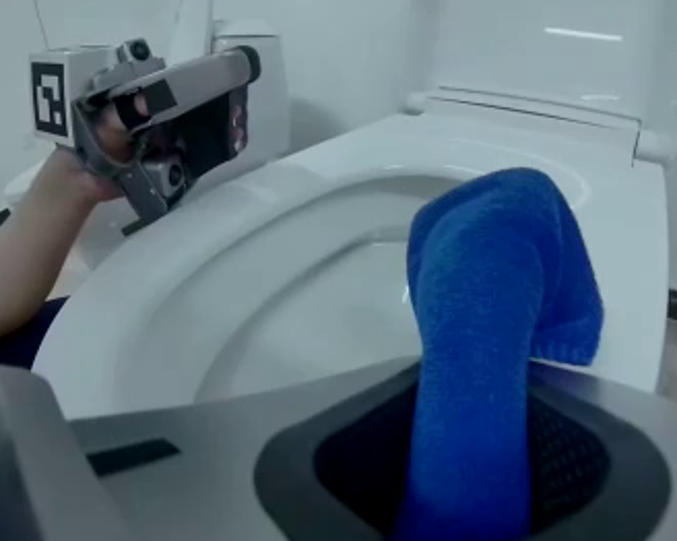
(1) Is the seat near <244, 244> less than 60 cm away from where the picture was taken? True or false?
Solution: True
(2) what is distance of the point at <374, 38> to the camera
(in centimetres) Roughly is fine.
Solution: 67 cm
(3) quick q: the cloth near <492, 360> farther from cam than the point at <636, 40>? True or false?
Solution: False
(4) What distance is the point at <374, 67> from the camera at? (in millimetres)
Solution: 714 mm
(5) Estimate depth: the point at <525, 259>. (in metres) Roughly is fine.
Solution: 0.08 m
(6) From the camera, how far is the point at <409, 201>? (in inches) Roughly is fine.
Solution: 14 in
